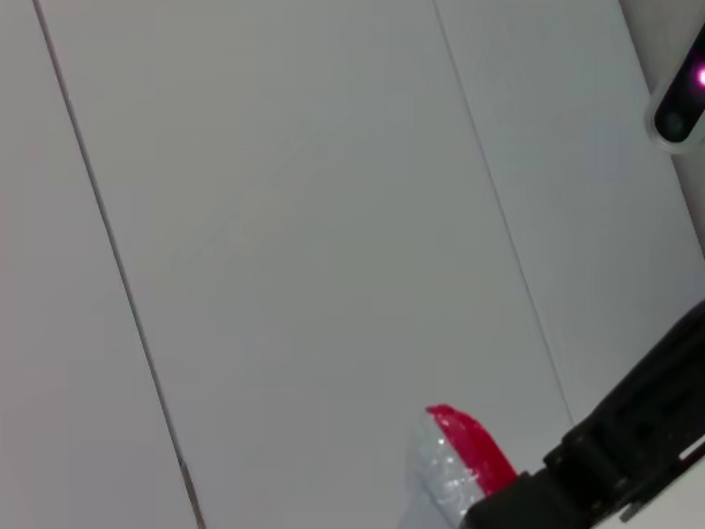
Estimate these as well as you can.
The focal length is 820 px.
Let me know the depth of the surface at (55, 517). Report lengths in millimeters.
393
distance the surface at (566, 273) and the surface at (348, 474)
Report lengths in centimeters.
29.9
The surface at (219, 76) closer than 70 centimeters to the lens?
Yep.
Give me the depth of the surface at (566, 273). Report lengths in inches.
28.1
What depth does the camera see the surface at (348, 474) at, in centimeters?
51.4
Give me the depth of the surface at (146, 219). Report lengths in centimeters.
46.1
